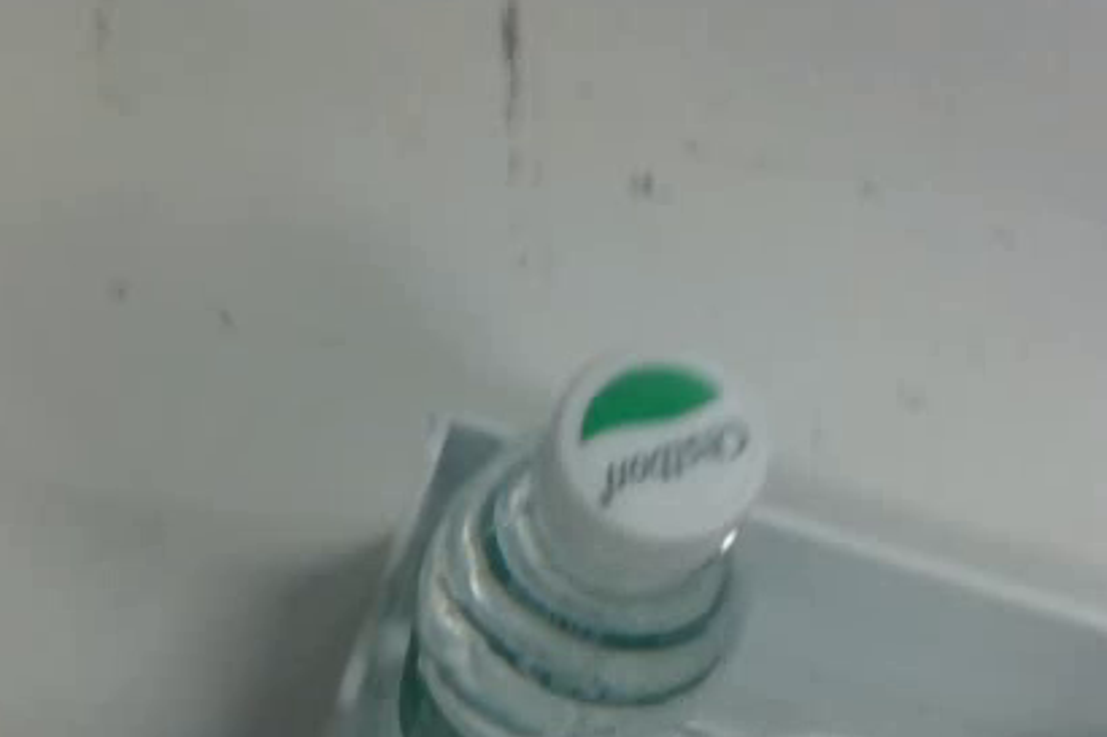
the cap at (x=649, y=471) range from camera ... 236mm
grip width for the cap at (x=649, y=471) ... 30mm
